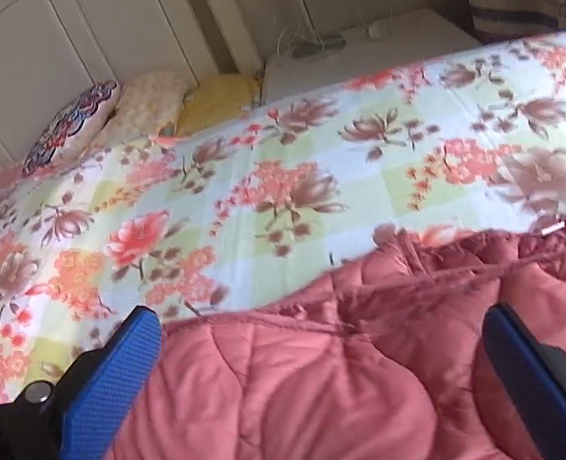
From the camera's viewpoint, is the spot at pixel (453,28) closer in than the spot at pixel (413,92)? True or false?
False
I want to know how far the spot at pixel (488,143) is from the spot at pixel (84,327).
40.3 centimetres
Give me the depth of the spot at pixel (4,96).
108.7 centimetres
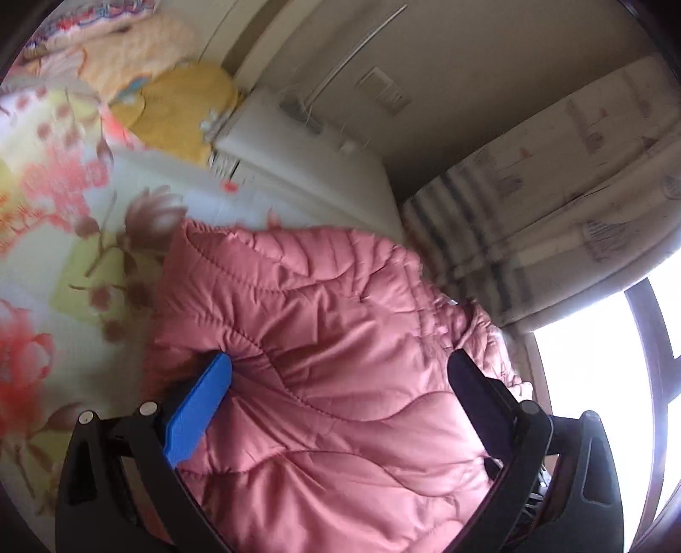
From the camera's viewpoint, is the spot at pixel (556,199) closer in than the spot at pixel (459,178)? True or false?
True
I want to know how far the spot at pixel (116,324) is from the spot at pixel (459,178).
81.1 centimetres
Give me the depth of the spot at pixel (284,263).
14.6 centimetres
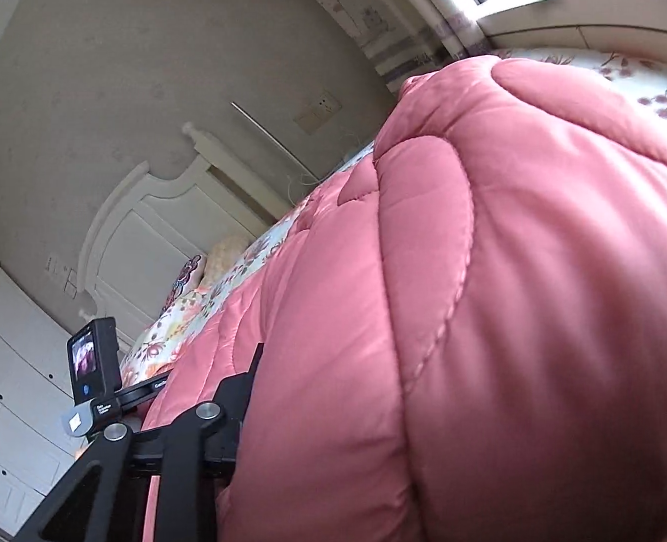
From the camera's viewpoint, is the spot at pixel (272,105) closer in than the spot at pixel (193,320)? True or false?
False
I want to know how far the spot at pixel (193,320) is from the spot at pixel (209,207).
77.5 centimetres
Give me the depth of the spot at pixel (108,255).
132.7 centimetres
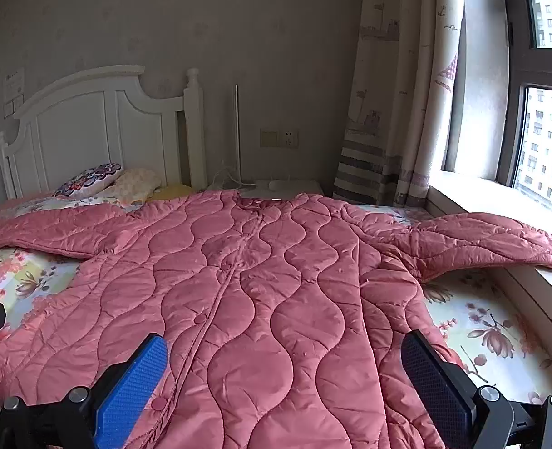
From the camera's viewpoint, is the spot at pixel (134,190) closer in than the spot at pixel (380,430)? True or false?
False
I want to know how far the spot at pixel (295,407) is from the spot at pixel (380,430).
7.1 centimetres
Give me the depth of the spot at pixel (245,119).
122.4 centimetres
